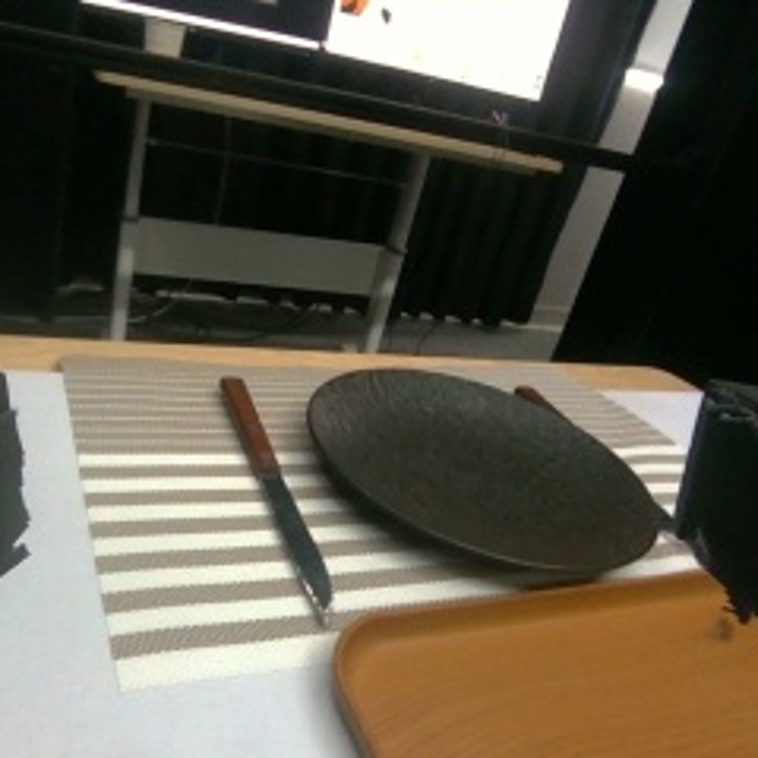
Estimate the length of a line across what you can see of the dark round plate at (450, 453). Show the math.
Physical size: about 20.2 cm
Edge pixels: (311, 407), (655, 533)
Size in pixels = sqrt((655 - 311)^2 + (533 - 407)^2) = 366 px
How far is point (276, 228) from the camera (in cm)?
216.9
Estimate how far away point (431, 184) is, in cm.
240.5
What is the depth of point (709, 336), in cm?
146.9
